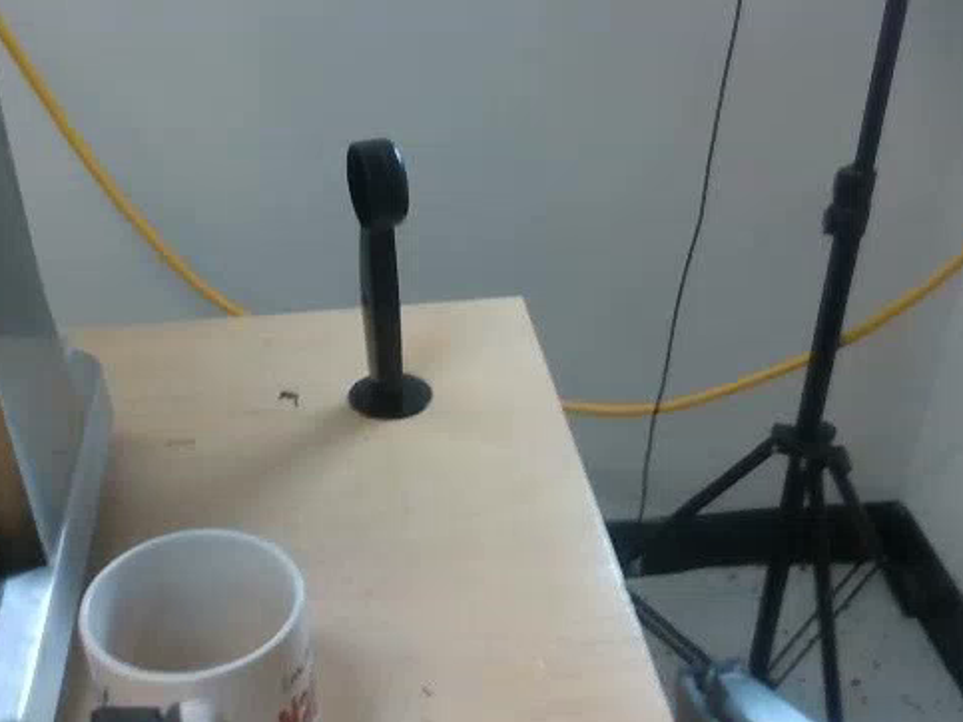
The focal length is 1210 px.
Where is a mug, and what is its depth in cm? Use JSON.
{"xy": [198, 641], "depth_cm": 50.3}
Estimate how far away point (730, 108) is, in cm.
133.3
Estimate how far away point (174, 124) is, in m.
1.29
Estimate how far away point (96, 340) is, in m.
0.79
